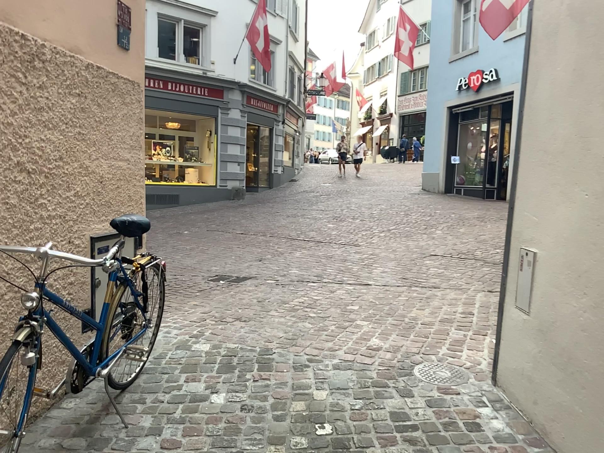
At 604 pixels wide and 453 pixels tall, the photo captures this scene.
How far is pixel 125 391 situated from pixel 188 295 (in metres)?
1.82

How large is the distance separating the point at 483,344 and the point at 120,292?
2.29 metres

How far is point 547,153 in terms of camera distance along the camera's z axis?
91.5 inches

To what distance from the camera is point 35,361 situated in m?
1.77

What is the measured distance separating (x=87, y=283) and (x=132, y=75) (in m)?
1.33

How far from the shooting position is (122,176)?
10.1 ft

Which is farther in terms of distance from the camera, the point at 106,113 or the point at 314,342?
the point at 314,342

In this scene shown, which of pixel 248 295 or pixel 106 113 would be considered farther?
pixel 248 295

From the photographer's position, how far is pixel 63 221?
248 centimetres

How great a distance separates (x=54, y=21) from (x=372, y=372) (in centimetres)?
243

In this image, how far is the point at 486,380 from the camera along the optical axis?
2.75m

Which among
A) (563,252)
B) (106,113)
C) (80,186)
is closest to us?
(563,252)

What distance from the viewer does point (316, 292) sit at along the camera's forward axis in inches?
180

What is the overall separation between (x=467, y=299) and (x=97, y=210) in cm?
309

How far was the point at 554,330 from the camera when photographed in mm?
2166

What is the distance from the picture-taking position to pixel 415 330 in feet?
11.7

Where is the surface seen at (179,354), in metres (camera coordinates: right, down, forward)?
(-0.72, 0.78, 3.11)

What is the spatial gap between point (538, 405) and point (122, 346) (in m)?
1.97

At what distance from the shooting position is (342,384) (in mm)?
2709

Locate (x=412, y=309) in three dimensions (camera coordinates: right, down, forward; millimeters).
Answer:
(934, 664, 4074)

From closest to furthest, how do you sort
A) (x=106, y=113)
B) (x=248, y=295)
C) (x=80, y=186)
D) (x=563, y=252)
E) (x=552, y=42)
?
(x=563, y=252) < (x=552, y=42) < (x=80, y=186) < (x=106, y=113) < (x=248, y=295)

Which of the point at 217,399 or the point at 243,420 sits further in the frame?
the point at 217,399

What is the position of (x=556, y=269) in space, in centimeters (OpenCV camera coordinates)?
(112, 18, 219)
